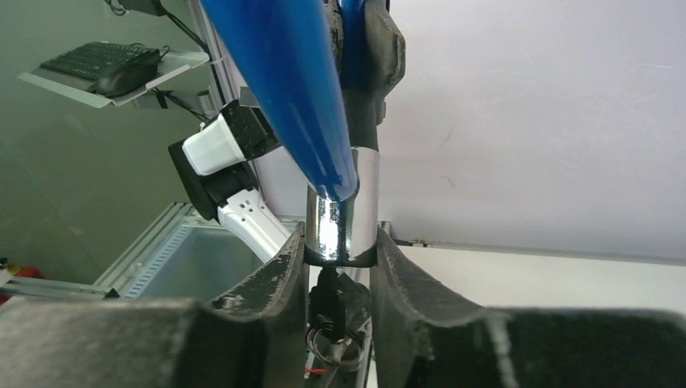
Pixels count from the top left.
Q1. Depth reading at the point at column 441, row 262?
(A) 117.4 cm
(B) 67.3 cm
(C) 357.1 cm
(D) 204.7 cm
A1. (B) 67.3 cm

Q2. I'm trying to figure out if the point at column 50, row 149 or the point at column 50, row 73 is closer to the camera. Which?
(A) the point at column 50, row 73
(B) the point at column 50, row 149
A2. (A) the point at column 50, row 73

Q3. What's the depth to the point at column 615, row 226?
(A) 41.2 cm
(B) 66.0 cm
A3. (B) 66.0 cm

Q4. I want to know how far the point at column 411, row 149 is from the camera.
(A) 39.7 cm
(B) 66.3 cm
A4. (B) 66.3 cm

Q5. The point at column 290, row 287 vs the point at column 110, row 205, which is nearer the lens?
(A) the point at column 110, row 205
(B) the point at column 290, row 287
A5. (B) the point at column 290, row 287

Q6. Between the point at column 411, row 149 and the point at column 290, row 287, what's the distance?
(A) 24.4 cm
(B) 15.5 cm
(C) 38.4 cm
(D) 60.4 cm
A6. (D) 60.4 cm

Q7. how far away is the point at column 615, row 226 from the point at column 441, row 262
(A) 33.9 cm
(B) 9.1 cm
(C) 17.5 cm
A7. (A) 33.9 cm

Q8. Distance from the point at column 50, row 149 to the point at column 110, row 205?
(A) 17.2 cm
(B) 11.6 cm
(C) 25.5 cm
A8. (C) 25.5 cm

